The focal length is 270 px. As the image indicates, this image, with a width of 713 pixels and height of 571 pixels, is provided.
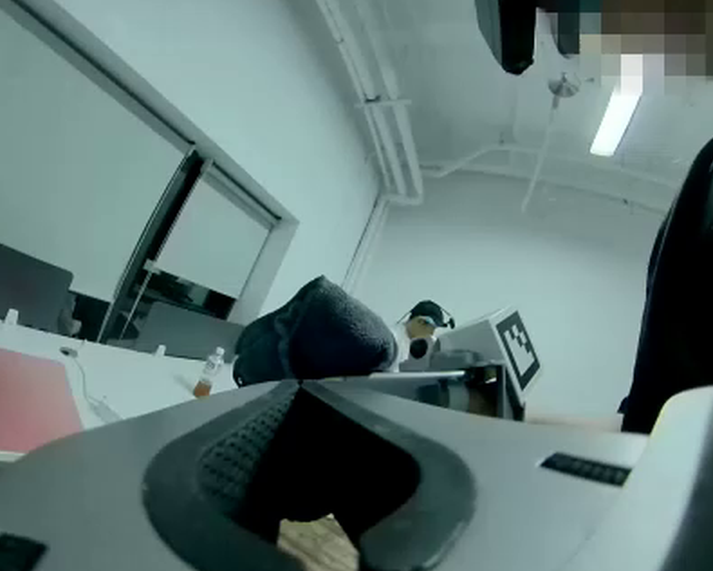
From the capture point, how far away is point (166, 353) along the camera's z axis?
940mm

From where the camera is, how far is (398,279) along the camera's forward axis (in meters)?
2.478

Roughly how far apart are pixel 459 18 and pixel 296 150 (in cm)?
132.6

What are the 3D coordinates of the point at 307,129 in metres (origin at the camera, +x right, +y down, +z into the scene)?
(-0.240, -0.854, 1.323)

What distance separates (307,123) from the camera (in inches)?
51.50

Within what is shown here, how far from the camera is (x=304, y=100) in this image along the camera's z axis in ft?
3.992

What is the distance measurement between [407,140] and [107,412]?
208.0 centimetres

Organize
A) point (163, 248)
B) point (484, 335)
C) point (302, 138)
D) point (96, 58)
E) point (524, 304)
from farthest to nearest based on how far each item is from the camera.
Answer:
point (524, 304) > point (302, 138) > point (163, 248) > point (96, 58) > point (484, 335)

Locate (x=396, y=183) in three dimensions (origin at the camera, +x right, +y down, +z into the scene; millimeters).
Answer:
(376, -899, 2354)

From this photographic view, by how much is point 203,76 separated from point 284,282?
1.161 meters

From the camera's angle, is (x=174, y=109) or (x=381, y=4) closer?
(x=174, y=109)

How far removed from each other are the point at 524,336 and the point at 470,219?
243.5 centimetres

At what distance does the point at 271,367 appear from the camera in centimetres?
17.0

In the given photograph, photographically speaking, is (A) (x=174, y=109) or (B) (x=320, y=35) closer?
(A) (x=174, y=109)

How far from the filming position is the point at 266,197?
4.296 ft

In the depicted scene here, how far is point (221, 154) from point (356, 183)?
1.260 metres

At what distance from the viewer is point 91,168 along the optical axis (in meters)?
0.574

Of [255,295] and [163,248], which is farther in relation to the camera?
[255,295]

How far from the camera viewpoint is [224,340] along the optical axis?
1.211m

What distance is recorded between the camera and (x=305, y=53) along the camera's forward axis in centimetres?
109.6

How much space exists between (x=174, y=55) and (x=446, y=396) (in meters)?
1.107

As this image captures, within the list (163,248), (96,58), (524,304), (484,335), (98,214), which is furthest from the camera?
(524,304)

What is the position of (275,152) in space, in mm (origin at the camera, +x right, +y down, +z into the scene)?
(-376, -643, 1172)
